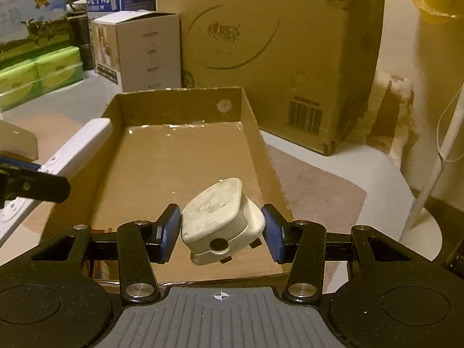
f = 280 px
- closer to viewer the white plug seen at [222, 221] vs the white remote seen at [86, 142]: white plug
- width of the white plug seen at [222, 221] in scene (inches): 1.5
